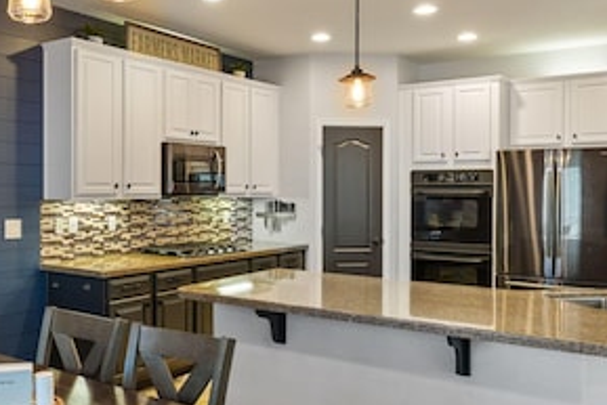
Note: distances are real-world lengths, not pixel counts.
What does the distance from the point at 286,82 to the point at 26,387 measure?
477 cm

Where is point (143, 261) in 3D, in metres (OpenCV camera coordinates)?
(-1.11, 0.41, 4.55)

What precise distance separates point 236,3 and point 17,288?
7.68 feet

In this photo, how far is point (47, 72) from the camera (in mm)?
4194

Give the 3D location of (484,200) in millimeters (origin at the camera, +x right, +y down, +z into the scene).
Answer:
(1468, -21, 5995)

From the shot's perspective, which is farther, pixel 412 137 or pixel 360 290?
pixel 412 137

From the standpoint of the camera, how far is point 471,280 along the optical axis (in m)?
6.02

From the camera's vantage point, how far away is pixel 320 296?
3.12 metres

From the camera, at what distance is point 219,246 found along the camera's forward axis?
580cm

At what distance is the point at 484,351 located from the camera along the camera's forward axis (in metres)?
2.86

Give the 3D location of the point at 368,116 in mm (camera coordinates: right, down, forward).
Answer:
(559, -790, 6338)

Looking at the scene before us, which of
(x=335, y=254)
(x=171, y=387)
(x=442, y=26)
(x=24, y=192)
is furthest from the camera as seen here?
(x=335, y=254)

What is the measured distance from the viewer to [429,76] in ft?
22.5

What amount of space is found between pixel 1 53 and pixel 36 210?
1.03 meters

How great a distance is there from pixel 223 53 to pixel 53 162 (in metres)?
2.31

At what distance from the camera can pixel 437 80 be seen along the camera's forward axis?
6.63 meters

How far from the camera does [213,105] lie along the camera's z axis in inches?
210

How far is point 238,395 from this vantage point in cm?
346

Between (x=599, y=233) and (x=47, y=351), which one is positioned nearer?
(x=47, y=351)

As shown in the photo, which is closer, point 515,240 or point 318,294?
point 318,294

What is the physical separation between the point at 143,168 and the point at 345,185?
2.21 meters

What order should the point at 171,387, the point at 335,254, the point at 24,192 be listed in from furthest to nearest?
1. the point at 335,254
2. the point at 24,192
3. the point at 171,387

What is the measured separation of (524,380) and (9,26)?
345cm
